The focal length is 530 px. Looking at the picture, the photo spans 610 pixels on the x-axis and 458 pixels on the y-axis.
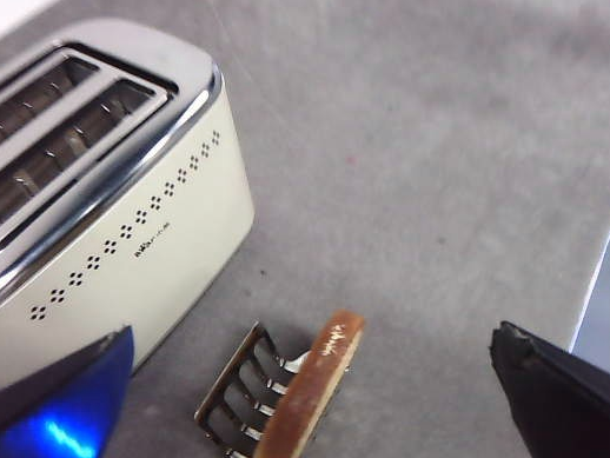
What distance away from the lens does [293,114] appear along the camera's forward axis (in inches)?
24.05

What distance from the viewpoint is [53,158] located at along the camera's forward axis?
36.0 cm

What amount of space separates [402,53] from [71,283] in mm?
496

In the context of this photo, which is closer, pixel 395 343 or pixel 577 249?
pixel 395 343

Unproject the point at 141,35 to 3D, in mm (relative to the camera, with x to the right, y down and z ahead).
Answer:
(-122, -145, 406)

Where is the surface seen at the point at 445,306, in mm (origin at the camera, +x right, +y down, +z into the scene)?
(119, 66, 449)

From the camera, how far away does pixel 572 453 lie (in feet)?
0.18

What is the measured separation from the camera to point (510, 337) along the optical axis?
0.11m

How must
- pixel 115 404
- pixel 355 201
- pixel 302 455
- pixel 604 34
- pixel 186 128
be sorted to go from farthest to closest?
pixel 604 34 > pixel 355 201 > pixel 302 455 > pixel 186 128 > pixel 115 404

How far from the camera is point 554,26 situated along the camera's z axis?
0.67 m

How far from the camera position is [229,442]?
0.08m

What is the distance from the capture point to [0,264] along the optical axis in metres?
0.29

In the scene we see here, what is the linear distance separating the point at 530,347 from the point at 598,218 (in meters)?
0.46

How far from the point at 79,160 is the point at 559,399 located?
0.31 meters

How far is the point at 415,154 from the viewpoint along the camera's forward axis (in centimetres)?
55.7

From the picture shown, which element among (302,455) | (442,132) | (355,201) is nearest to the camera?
(302,455)

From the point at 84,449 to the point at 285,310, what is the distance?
0.37 metres

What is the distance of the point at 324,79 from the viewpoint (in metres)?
0.64

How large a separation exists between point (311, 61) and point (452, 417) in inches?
17.80

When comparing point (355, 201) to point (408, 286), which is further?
point (355, 201)

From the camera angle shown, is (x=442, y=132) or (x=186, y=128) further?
(x=442, y=132)

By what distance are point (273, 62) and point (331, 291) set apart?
33.7 centimetres

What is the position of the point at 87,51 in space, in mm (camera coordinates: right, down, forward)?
(-160, -131, 401)
